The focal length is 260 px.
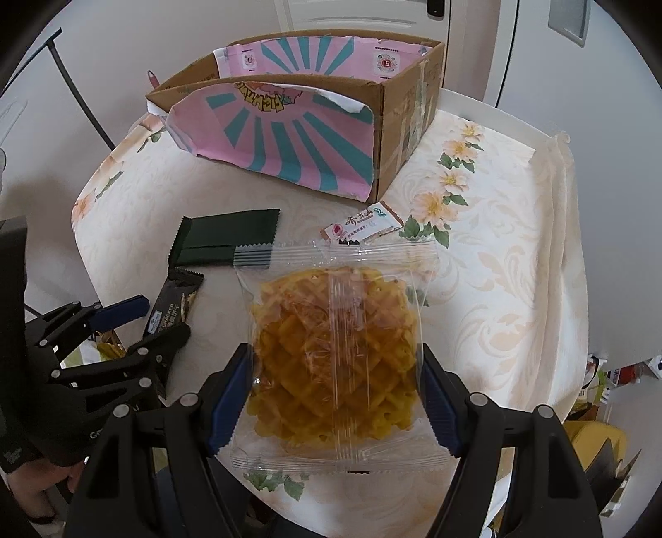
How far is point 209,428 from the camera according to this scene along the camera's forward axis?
61 millimetres

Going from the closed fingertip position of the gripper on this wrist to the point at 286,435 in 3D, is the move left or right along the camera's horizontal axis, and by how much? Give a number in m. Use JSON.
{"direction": "left", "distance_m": 0.020}

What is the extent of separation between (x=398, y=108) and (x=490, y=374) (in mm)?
176

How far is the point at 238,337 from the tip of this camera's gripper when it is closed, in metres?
0.071

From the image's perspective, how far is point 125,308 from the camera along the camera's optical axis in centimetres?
14.7

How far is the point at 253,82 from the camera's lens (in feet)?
0.407

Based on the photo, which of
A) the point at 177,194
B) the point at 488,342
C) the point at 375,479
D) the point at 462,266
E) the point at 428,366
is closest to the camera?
the point at 428,366

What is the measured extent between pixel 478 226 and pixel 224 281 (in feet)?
0.660

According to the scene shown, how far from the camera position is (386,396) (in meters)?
0.094

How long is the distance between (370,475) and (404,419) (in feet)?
0.199

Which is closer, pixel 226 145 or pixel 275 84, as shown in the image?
pixel 275 84

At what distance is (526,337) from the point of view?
0.440 feet

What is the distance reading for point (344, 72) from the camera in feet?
0.751

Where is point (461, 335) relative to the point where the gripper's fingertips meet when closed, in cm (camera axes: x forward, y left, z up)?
(1.5, -8.2, 0.3)

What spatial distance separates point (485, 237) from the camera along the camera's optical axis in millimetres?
170

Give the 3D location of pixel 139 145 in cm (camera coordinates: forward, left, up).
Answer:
(33.1, 37.1, 26.5)

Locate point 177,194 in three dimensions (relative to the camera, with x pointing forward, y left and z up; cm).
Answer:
(23.2, 17.1, 9.8)

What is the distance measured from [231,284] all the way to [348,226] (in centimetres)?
9.5

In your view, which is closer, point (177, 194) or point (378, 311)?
point (378, 311)

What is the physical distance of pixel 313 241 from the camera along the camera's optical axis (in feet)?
0.603

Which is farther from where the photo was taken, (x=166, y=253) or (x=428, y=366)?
(x=166, y=253)

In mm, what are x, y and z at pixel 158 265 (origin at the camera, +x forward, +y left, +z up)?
(194, 159, 15)

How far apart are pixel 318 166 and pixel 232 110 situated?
88 millimetres

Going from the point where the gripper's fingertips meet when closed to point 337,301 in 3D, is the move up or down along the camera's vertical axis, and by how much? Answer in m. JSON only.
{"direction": "up", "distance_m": 0.028}

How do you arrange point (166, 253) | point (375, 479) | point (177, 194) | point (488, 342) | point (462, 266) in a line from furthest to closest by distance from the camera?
point (177, 194)
point (166, 253)
point (462, 266)
point (488, 342)
point (375, 479)

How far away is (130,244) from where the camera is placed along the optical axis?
21.3cm

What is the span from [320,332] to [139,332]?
0.173 metres
